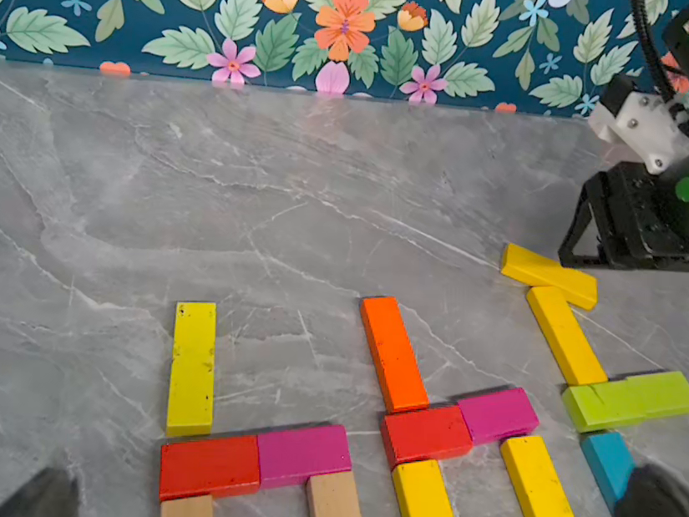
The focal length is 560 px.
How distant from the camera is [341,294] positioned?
0.490 metres

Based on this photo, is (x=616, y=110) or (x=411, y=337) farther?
(x=411, y=337)

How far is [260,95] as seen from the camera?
0.626 metres

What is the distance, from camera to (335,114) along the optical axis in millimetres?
639

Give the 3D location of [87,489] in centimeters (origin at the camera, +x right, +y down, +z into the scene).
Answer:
(-15.3, 12.6, 36.1)

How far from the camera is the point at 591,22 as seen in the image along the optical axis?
25.91 inches

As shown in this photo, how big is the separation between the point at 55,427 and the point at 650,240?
1.335 feet

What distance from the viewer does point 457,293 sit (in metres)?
0.518

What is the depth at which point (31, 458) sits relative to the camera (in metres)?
0.365

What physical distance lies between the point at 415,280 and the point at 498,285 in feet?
0.274

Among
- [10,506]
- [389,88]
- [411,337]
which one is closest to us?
[10,506]

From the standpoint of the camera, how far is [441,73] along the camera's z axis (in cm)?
68.6

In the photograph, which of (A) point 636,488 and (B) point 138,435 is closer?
(A) point 636,488

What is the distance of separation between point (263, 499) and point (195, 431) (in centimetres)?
6.0

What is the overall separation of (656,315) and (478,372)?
21.9cm

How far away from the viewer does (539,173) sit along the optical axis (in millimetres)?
661

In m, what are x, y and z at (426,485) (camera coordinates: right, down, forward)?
(0.055, 0.138, 0.396)

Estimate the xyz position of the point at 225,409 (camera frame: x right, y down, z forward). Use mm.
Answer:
(-82, 95, 410)

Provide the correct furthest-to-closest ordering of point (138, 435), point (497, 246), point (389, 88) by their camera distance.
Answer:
1. point (389, 88)
2. point (497, 246)
3. point (138, 435)

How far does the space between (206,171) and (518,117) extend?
0.418 m

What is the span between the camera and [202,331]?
42.5 cm

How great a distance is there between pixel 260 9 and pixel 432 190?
0.871 feet

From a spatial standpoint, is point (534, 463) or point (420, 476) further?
point (534, 463)
